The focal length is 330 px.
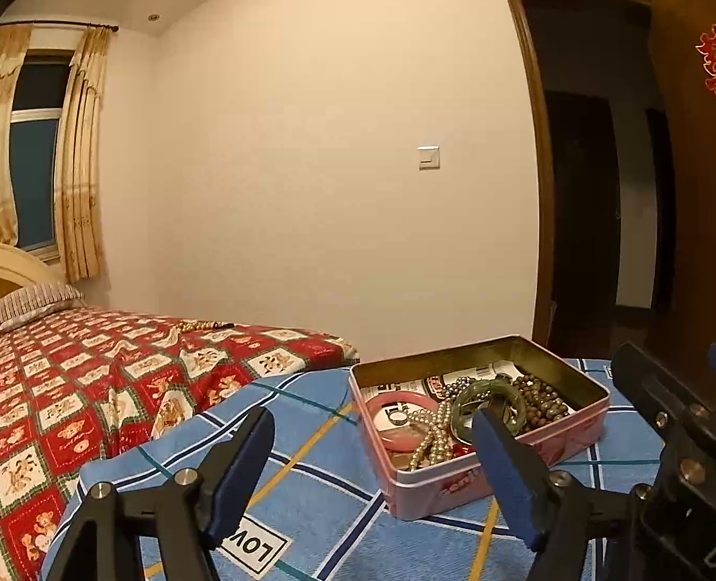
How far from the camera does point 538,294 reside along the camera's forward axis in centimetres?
114.7

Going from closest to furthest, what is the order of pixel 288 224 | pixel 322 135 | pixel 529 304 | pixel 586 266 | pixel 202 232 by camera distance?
pixel 529 304 < pixel 322 135 < pixel 288 224 < pixel 202 232 < pixel 586 266

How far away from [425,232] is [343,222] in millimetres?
355

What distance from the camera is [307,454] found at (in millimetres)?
235

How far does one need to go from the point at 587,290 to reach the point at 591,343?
0.674m

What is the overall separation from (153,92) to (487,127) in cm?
219.9

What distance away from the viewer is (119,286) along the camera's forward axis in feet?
5.833

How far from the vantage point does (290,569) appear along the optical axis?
0.130m

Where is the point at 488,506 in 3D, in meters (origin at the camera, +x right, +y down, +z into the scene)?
(0.086, 0.140, 0.167)

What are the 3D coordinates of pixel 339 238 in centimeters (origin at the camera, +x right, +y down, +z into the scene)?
(-8.1, -23.0, 141.2)

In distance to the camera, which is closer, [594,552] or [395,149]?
[594,552]

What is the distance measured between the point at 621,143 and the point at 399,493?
3.213m

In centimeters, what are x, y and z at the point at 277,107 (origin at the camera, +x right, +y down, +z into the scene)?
(-40.0, -91.4, 138.5)

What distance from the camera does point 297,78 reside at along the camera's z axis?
4.320 ft

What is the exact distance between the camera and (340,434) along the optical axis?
10.15 inches

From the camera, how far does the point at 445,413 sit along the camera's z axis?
0.252 metres

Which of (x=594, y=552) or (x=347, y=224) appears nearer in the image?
(x=594, y=552)

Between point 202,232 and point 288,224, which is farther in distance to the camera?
point 202,232

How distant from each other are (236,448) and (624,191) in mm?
3168

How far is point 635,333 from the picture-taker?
2.093m

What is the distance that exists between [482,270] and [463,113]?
25.35 inches

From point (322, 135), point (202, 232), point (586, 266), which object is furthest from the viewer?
point (586, 266)

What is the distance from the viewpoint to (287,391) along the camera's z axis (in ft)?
1.043
